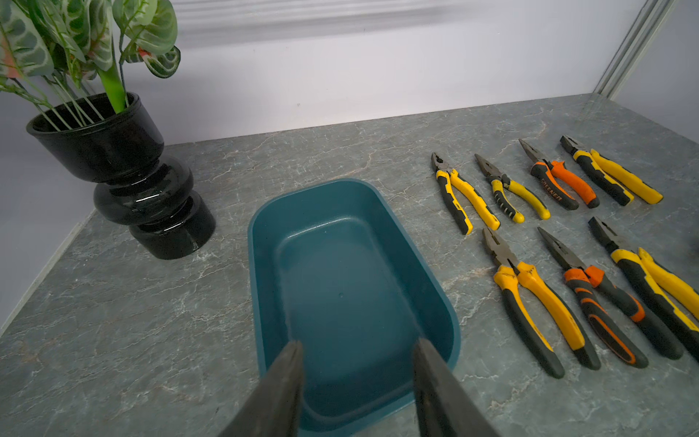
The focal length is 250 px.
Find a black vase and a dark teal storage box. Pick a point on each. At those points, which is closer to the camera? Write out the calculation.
Black vase: at (110, 152), depth ~ 24.7 cm
Dark teal storage box: at (348, 292), depth ~ 29.6 cm
Depths: 24.7 < 29.6
Closer: black vase
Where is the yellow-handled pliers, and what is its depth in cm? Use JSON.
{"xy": [447, 175], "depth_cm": 41.1}
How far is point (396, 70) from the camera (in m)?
0.55
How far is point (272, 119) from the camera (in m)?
0.57
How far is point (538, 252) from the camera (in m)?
0.33
